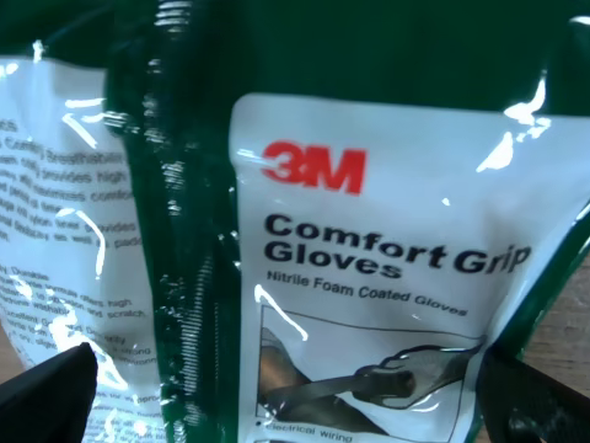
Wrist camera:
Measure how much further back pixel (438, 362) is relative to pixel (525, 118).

2 cm.

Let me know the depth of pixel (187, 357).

10 cm.

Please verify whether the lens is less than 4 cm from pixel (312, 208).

No.

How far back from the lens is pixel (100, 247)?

8 cm.

